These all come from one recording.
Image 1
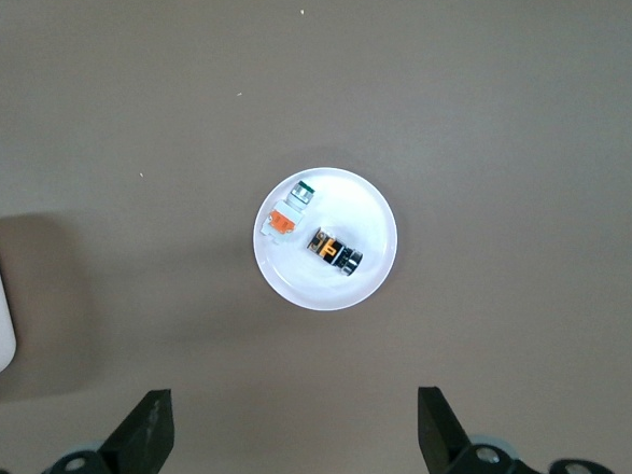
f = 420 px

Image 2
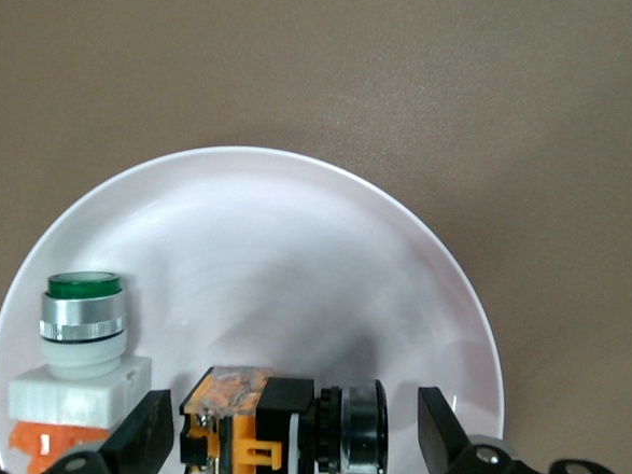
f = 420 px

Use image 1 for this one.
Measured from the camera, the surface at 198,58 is 54 centimeters away.
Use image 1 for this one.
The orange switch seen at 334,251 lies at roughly 52 centimeters from the camera.
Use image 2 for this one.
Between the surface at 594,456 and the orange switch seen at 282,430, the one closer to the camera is the orange switch seen at 282,430.
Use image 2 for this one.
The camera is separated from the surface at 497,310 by 16 centimeters.
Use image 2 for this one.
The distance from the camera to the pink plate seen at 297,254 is 16 centimeters.
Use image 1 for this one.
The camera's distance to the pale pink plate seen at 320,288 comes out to 56 centimeters.
